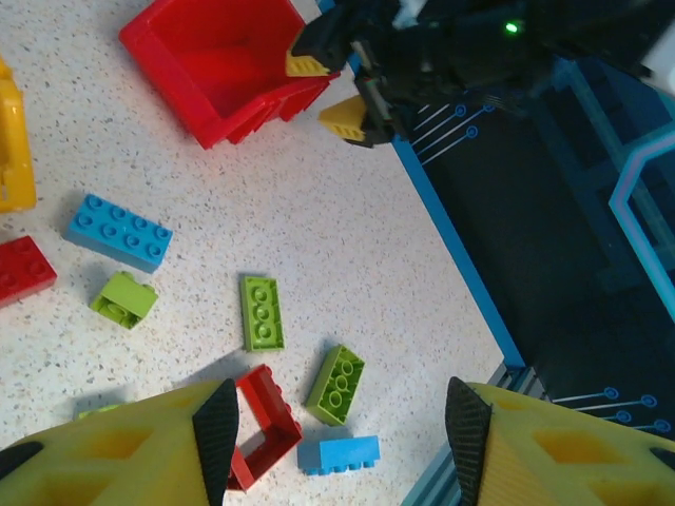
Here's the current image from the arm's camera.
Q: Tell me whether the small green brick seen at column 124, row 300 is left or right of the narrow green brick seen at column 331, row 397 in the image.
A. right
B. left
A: B
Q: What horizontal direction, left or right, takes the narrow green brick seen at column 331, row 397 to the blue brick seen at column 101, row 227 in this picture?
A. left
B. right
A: A
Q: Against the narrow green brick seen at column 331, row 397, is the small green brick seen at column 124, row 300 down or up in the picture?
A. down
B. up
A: B
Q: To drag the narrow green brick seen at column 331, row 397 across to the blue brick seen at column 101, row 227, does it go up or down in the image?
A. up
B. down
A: A
